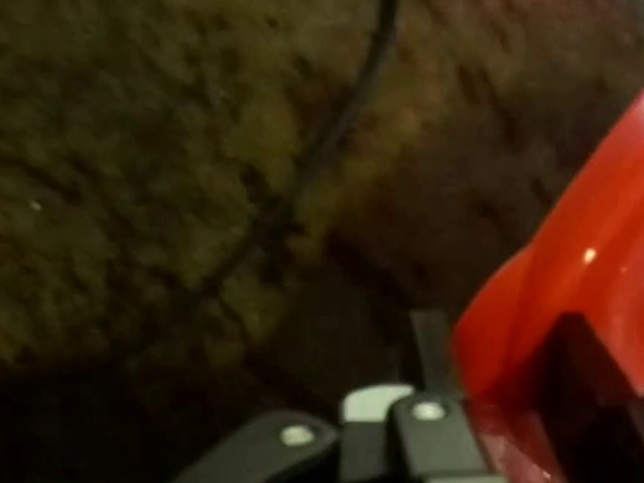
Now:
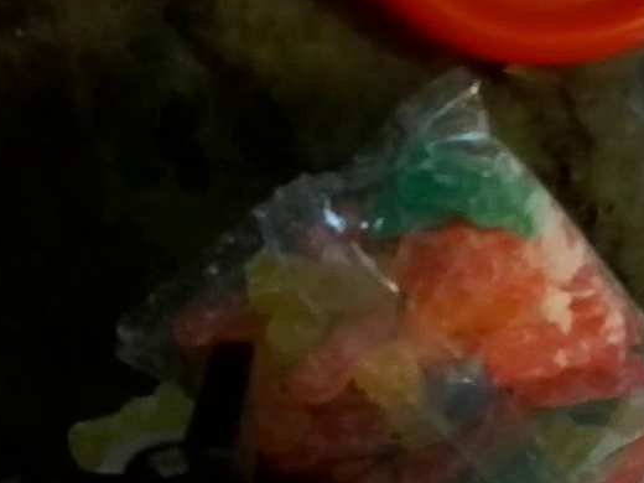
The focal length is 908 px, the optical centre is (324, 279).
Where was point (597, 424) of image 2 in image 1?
out of view
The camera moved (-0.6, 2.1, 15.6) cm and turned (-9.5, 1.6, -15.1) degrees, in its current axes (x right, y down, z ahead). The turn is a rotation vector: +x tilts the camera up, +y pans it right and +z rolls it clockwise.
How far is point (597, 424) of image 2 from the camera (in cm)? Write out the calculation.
In image 1: out of view, so can't triangulate
Depth by eye ≈ 19.3 cm
